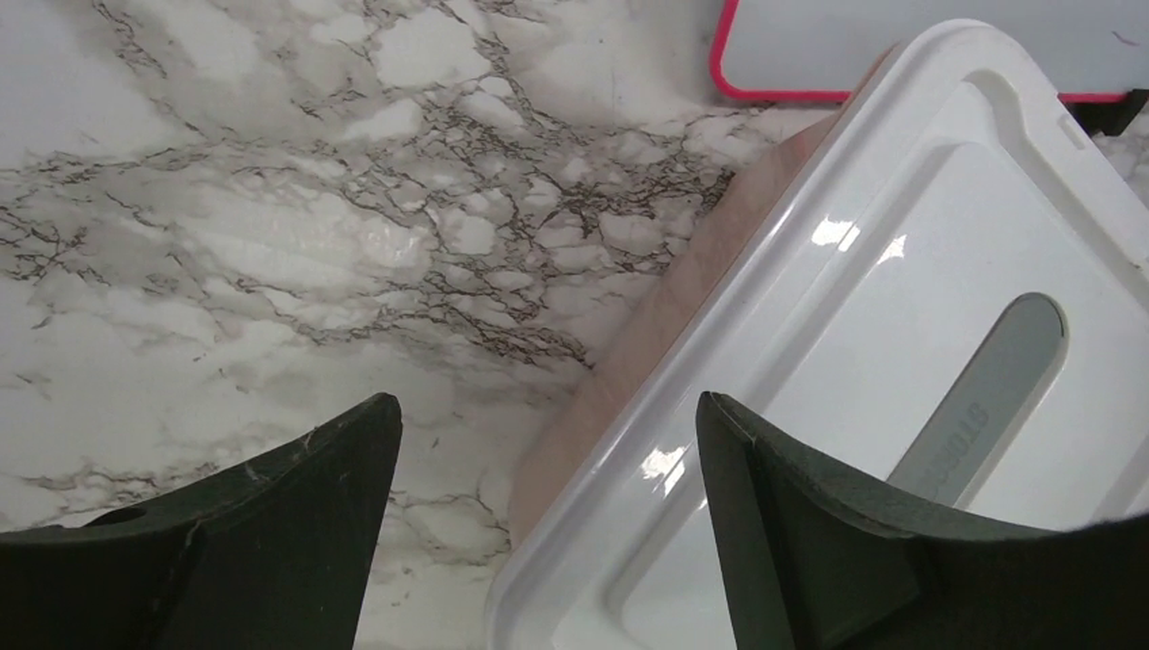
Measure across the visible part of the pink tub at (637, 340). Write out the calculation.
Real size: about 25.2 cm
Opposite edges: (509, 517), (800, 130)
Size in pixels = sqrt((800 - 509)^2 + (517 - 130)^2) = 484 px
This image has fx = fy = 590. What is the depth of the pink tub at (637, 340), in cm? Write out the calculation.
Depth = focal length * real size / size in pixels = 590 * 25.2 / 484 = 30.7 cm
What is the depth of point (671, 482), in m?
0.192
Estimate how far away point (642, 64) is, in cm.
33.7
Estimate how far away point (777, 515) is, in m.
0.093
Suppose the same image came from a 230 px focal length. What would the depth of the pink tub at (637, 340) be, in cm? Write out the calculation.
Depth = focal length * real size / size in pixels = 230 * 25.2 / 484 = 12.0 cm
